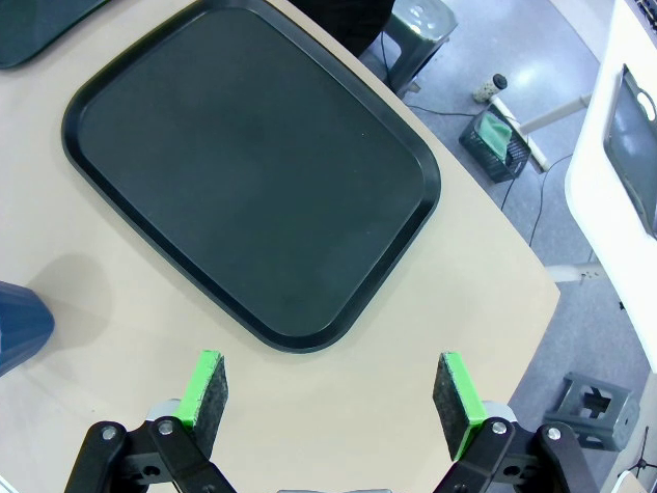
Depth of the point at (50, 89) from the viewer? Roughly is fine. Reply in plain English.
Its depth is about 11 inches.
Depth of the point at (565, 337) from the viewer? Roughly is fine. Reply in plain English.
It's about 66 inches away.
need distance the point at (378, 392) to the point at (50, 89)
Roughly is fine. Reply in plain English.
I'd say 18 inches.
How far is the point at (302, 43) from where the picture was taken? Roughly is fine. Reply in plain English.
Estimated at 15 inches.
